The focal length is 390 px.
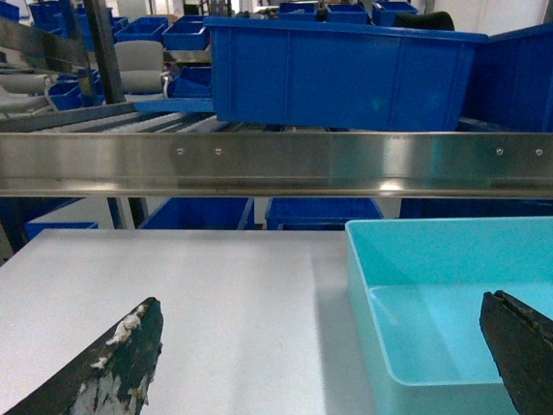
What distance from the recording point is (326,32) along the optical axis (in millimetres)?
643

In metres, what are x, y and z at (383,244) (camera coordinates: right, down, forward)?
(0.135, 0.047, 0.486)

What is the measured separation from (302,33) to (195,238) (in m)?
0.38

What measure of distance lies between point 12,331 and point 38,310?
0.129 ft

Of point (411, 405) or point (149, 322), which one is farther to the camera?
point (411, 405)

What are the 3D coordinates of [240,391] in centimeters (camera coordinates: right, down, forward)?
(-3.6, 18.3, 38.0)

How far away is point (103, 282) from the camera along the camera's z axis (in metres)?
0.56

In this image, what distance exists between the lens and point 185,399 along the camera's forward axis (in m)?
0.38

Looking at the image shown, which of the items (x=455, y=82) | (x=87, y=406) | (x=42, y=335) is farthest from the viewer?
(x=455, y=82)

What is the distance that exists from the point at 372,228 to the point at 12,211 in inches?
31.68

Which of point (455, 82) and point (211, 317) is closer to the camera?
point (211, 317)

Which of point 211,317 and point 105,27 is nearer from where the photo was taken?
point 211,317

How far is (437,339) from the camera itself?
1.414 feet

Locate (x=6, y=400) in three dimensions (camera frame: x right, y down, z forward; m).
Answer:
(-0.269, 0.192, 0.389)

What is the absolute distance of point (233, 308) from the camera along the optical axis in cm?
49.4

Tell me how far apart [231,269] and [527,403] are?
0.50m

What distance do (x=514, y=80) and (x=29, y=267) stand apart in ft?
2.72

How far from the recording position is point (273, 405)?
36.4 cm

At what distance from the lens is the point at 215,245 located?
0.64m

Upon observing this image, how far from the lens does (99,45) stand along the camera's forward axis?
4.100 ft

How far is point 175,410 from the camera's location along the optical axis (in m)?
0.36

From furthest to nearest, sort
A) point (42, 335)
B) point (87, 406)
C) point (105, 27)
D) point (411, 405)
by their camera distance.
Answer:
point (105, 27), point (42, 335), point (411, 405), point (87, 406)

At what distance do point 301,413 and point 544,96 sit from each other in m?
0.56
